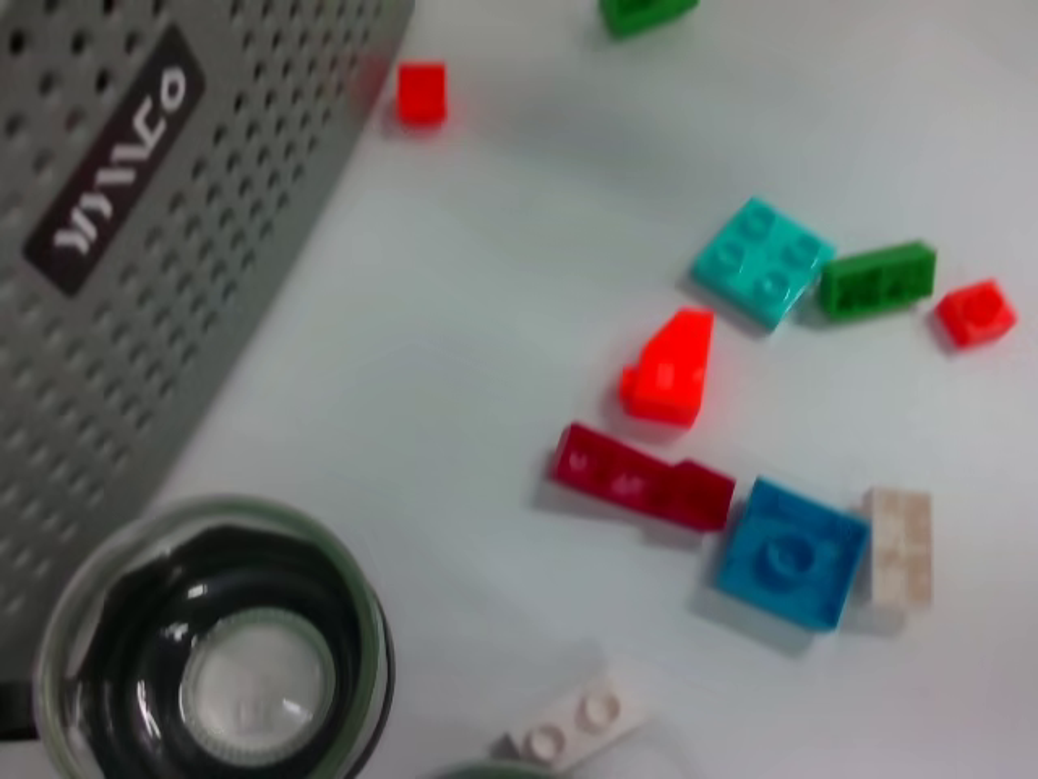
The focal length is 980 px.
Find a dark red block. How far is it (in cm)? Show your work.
Position in the image: (641, 474)
Edge pixels: (556, 451), (728, 507)
Size in the image = √((728 - 556)² + (507 - 451)²) = 181 px
Real size ≈ 4.9 cm
Distance = focal length · real size / size in the image = 980 · 4.9 / 181 = 26.5 cm
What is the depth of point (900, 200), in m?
0.318
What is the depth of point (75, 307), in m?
0.204
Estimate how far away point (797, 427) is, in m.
0.288
